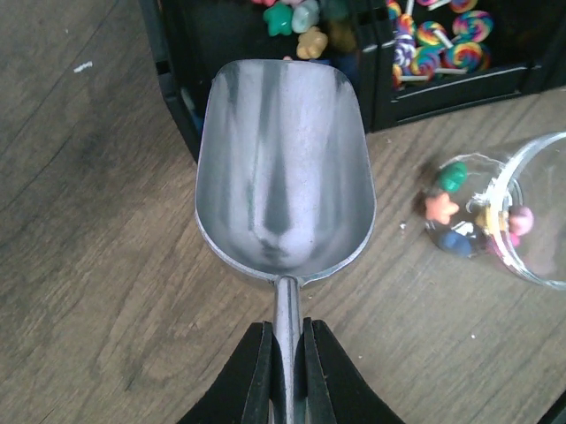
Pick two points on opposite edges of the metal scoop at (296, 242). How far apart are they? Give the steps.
True size ≈ 4.7 cm
Edge pixels: (208, 242), (366, 242)
Size in the image = 366 − 208 = 158 px
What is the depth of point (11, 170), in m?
0.27
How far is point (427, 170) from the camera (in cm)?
27.3
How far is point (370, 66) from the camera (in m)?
0.20
